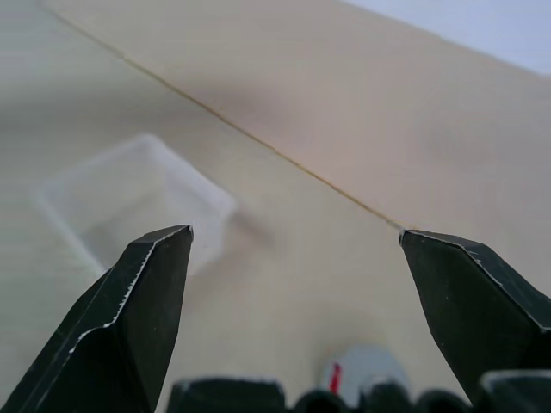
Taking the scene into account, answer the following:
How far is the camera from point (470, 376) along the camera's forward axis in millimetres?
71

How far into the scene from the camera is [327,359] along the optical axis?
0.591 feet

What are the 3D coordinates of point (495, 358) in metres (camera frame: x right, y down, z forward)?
(0.043, 0.029, 0.064)

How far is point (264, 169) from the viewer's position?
0.286m

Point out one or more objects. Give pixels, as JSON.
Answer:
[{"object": "lid", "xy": [362, 372]}]

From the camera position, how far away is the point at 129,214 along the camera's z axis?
23.5cm

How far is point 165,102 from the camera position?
339 mm

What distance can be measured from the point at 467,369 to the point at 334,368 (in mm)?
117

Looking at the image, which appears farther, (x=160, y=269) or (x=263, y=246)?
(x=263, y=246)

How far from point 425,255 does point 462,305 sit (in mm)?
18

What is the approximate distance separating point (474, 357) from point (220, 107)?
1.036 ft

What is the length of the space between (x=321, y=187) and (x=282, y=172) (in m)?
0.035

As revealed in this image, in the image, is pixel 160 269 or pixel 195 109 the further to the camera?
pixel 195 109

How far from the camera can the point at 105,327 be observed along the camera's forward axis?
5.7 centimetres

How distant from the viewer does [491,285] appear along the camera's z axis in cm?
6.5

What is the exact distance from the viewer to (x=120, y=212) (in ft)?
0.773

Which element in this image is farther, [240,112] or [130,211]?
[240,112]

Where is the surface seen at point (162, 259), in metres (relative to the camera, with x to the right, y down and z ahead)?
(-0.025, 0.012, 0.076)
